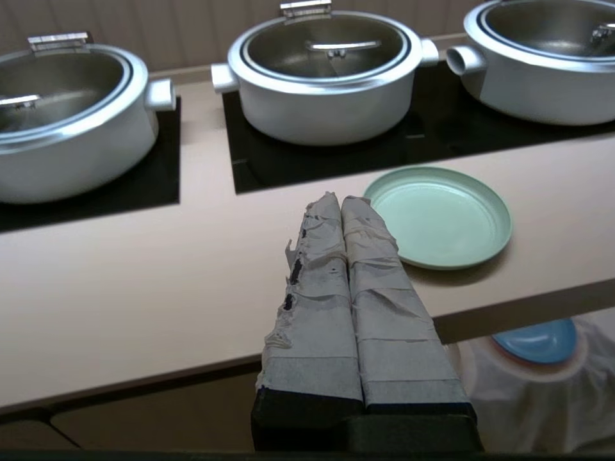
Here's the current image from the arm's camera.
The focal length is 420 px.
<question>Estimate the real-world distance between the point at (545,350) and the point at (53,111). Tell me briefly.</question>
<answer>Close to 1066 millimeters.</answer>
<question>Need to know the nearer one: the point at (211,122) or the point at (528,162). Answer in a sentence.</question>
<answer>The point at (528,162) is closest.</answer>
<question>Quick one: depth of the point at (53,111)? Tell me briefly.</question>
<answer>Around 740 millimeters.</answer>
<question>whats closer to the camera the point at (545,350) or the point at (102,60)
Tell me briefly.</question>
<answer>The point at (102,60).</answer>
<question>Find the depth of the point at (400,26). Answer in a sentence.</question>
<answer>Its depth is about 774 millimeters.</answer>
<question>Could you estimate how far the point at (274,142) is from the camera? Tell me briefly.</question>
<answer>Estimated at 729 millimeters.</answer>
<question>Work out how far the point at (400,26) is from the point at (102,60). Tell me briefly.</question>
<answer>Estimated: 539 millimeters.</answer>
